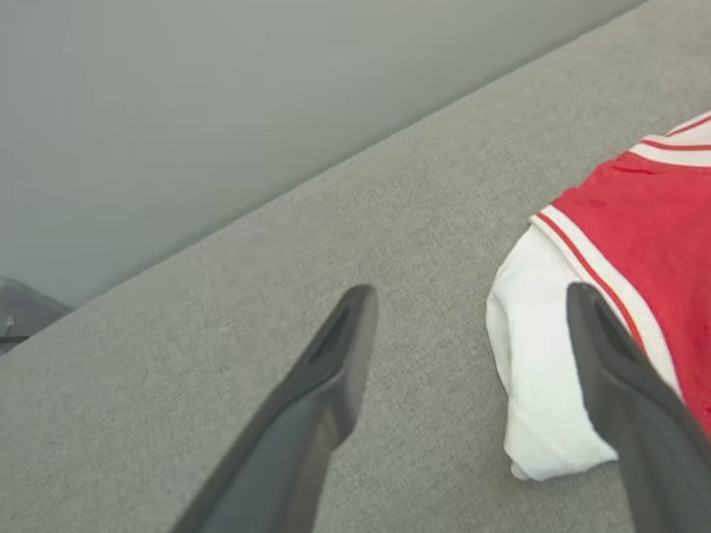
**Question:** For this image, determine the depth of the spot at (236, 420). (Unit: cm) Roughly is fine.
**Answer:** 27

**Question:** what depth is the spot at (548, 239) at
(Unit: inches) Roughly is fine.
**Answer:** 10

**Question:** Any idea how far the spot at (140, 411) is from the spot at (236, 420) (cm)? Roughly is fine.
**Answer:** 6

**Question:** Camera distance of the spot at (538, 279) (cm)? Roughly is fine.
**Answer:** 23

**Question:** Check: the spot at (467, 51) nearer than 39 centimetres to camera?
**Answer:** no

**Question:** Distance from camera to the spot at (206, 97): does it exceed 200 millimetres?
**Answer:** yes

